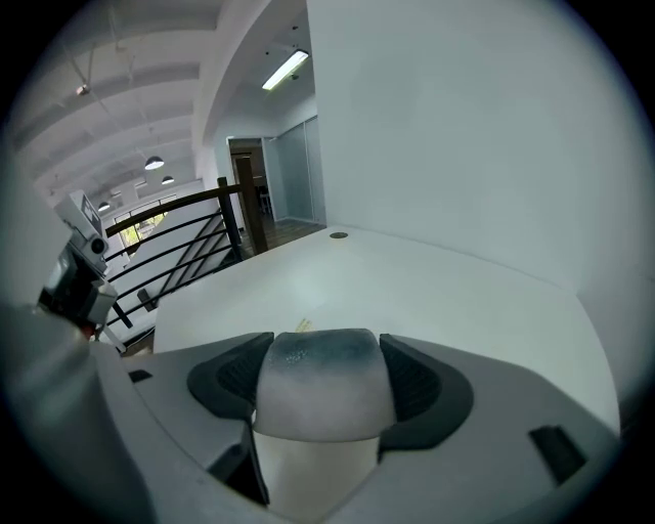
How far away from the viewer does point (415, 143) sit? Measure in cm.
Approximately 30.7 cm
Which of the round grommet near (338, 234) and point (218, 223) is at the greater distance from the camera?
Point (218, 223)
